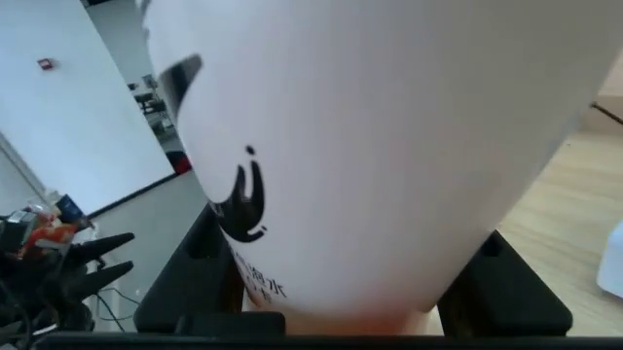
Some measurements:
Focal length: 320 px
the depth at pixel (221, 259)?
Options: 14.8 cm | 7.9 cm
7.9 cm

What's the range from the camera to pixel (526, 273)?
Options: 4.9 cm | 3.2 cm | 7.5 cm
7.5 cm

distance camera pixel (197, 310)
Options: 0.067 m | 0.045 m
0.067 m

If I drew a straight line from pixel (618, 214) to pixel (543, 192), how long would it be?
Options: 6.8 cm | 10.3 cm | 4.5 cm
6.8 cm

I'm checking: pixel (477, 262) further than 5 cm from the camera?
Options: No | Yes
Yes

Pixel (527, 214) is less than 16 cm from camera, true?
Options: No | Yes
No

